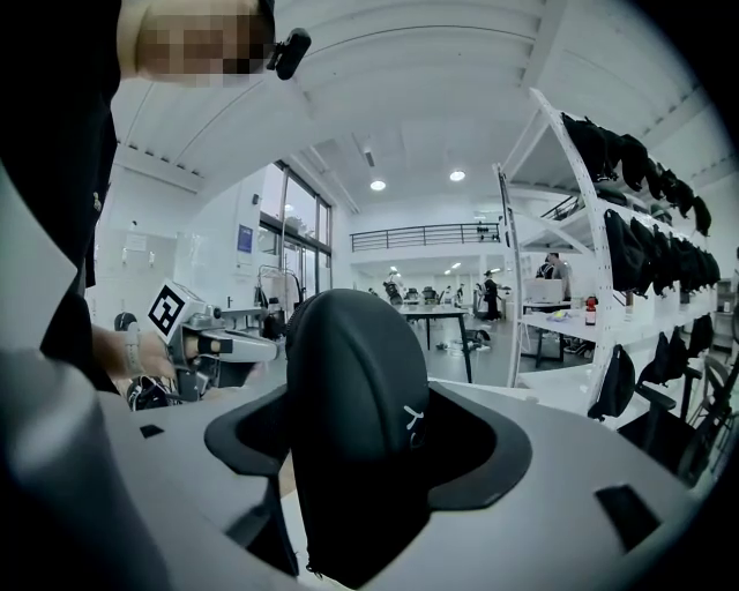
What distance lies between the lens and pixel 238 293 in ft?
8.036

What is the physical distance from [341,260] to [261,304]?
3699mm

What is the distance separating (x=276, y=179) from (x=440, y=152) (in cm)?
477.8

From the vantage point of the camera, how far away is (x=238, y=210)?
2380 mm

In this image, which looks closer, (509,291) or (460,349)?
(460,349)

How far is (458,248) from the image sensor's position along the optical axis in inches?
228.36

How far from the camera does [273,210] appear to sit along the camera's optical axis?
3.565 metres

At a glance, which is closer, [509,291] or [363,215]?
[509,291]

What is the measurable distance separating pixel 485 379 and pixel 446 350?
99.8 cm

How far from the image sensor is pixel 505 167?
2.538ft

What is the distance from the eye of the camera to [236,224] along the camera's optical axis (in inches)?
93.24

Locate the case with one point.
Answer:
[352, 427]

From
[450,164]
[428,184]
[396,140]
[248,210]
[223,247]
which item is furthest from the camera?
[428,184]

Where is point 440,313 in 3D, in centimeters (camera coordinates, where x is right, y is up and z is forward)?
(64.1, -15.1, 145.5)

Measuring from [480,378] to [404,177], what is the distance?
20.765ft

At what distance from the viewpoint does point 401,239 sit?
20.493 feet

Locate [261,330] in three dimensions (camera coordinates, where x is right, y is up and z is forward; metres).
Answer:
(-1.822, -0.598, 2.727)

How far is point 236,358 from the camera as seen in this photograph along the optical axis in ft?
0.623
